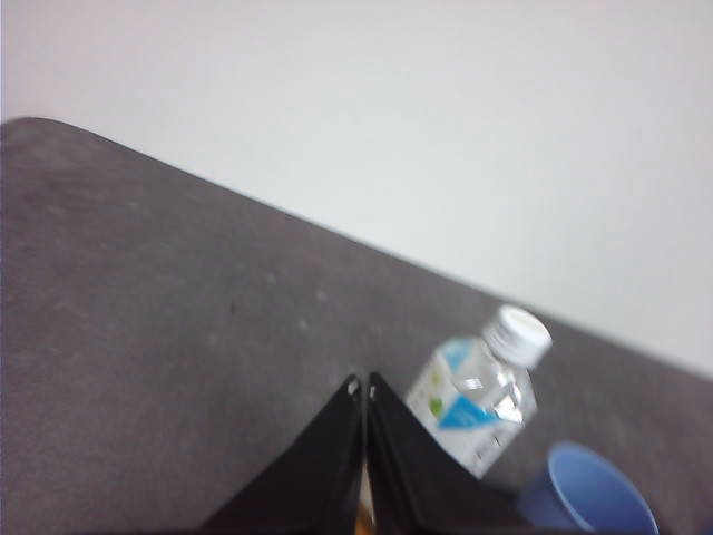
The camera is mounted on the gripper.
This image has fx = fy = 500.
To get the blue cup straight ahead of the gripper, up or down in its camera view?
That's a move down.

How far is the fingertip position from the oolong bottle? A rough figure will do.
0.16 m from the fingertips.

How far is the blue cup laterally from where the fingertips are? A rough figure will do.
Best guess: 0.16 m to the right.

Ignoring left-right and up-down, how far ahead of the fingers along the gripper's pointing direction is the blue cup? A rough figure will do.
0.19 m more.

